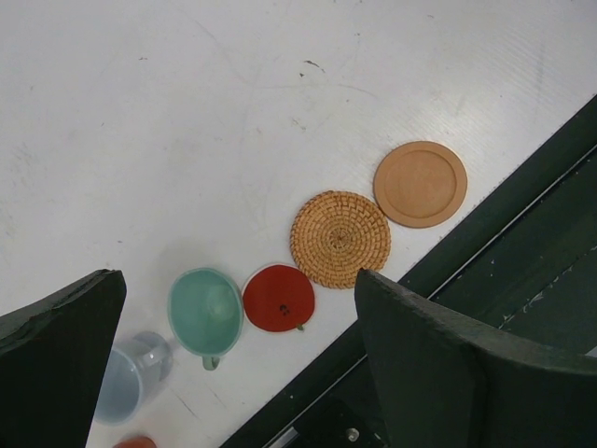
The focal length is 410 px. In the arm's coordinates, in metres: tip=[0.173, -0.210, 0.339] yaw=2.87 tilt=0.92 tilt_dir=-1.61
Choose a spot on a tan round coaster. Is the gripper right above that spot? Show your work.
Tan round coaster: at (340, 240)
Spot straight below the gripper: (323, 248)
Offset right in the picture ≈ 0.019 m
Offset up in the picture ≈ 0.009 m
Picture right, in the arm's axes = (cos(yaw), sin(yaw)) = (cos(2.87), sin(2.87)) = (-0.963, 0.268)
Picture up, in the arm's axes = (-sin(yaw), cos(yaw)) = (-0.268, -0.963)
Move = offset right × picture right + offset up × picture up = 0.019 × (-0.963, 0.268) + 0.009 × (-0.268, -0.963) = (-0.021, -0.004) m
New position = tip + move = (0.173, -0.210) + (-0.021, -0.004) = (0.152, -0.214) m
Length of the move = √((-0.021)² + (-0.004)²) = 0.021 m
Lined up (within 0.02 m)? 0.021 ≥ 0.02, so no
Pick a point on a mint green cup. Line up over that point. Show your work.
Mint green cup: at (206, 305)
Spot straight below the gripper: (323, 248)
Offset right in the picture ≈ -0.138 m
Offset up in the picture ≈ -0.071 m
Picture right, in the arm's axes = (cos(yaw), sin(yaw)) = (cos(2.87), sin(2.87)) = (-0.963, 0.268)
Picture up, in the arm's axes = (-sin(yaw), cos(yaw)) = (-0.268, -0.963)
Move = offset right × picture right + offset up × picture up = -0.138 × (-0.963, 0.268) + (-0.071) × (-0.268, -0.963) = (0.152, 0.031) m
New position = tip + move = (0.173, -0.210) + (0.152, 0.031) = (0.325, -0.179) m
Length of the move = √(0.152² + 0.031²) = 0.155 m
Already lined up (within 0.02 m)? 0.155 ≥ 0.02, so no
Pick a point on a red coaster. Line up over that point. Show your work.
Red coaster: at (277, 291)
Spot straight below the gripper: (323, 248)
Offset right in the picture ≈ -0.052 m
Offset up in the picture ≈ -0.051 m
Picture right, in the arm's axes = (cos(yaw), sin(yaw)) = (cos(2.87), sin(2.87)) = (-0.963, 0.268)
Picture up, in the arm's axes = (-sin(yaw), cos(yaw)) = (-0.268, -0.963)
Move = offset right × picture right + offset up × picture up = -0.052 × (-0.963, 0.268) + (-0.051) × (-0.268, -0.963) = (0.064, 0.035) m
New position = tip + move = (0.173, -0.210) + (0.064, 0.035) = (0.237, -0.175) m
Length of the move = √(0.064² + 0.035²) = 0.073 m
Already lined up (within 0.02 m)? 0.073 ≥ 0.02, so no
